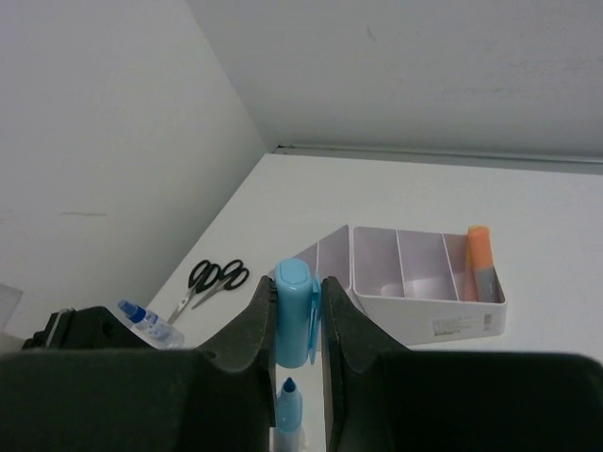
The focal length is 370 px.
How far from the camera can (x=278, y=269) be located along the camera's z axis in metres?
0.145

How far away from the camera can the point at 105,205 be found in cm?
67.7

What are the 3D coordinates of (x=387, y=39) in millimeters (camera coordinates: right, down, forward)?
(131, -306, 592)

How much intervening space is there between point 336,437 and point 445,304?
0.335 metres

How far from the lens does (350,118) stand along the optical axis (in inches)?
29.92

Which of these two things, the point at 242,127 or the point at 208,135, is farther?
the point at 242,127

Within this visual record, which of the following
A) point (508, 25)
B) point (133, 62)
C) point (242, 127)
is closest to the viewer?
point (508, 25)

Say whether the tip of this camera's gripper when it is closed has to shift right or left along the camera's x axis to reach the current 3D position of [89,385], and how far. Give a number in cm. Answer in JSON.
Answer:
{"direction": "left", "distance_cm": 1.7}

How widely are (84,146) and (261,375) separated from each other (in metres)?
0.702

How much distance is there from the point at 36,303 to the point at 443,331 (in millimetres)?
636

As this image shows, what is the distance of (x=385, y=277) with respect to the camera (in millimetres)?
479

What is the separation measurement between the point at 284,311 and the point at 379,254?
333 millimetres

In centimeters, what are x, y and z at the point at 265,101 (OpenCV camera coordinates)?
(-9.5, -29.4, 85.2)

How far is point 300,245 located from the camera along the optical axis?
2.073 ft

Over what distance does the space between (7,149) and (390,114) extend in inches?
24.95

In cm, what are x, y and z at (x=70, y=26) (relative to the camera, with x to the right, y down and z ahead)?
(-37.7, -32.3, 58.5)

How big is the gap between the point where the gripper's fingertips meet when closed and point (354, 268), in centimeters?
25.4

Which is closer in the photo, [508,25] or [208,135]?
[508,25]

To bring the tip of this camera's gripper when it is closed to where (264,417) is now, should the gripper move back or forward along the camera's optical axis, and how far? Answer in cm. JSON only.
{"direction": "back", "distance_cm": 8.2}

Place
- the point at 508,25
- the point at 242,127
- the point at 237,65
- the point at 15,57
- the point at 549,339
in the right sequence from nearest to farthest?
the point at 549,339
the point at 508,25
the point at 15,57
the point at 237,65
the point at 242,127

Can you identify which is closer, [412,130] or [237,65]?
[412,130]

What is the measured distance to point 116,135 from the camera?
26.39 inches

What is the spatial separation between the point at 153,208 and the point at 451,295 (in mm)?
599

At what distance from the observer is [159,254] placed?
78.3cm

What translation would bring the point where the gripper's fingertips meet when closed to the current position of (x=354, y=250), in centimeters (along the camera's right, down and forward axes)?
(5.7, 0.2, 27.5)

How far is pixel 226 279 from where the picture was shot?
64.1 centimetres

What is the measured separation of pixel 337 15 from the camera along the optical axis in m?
0.606
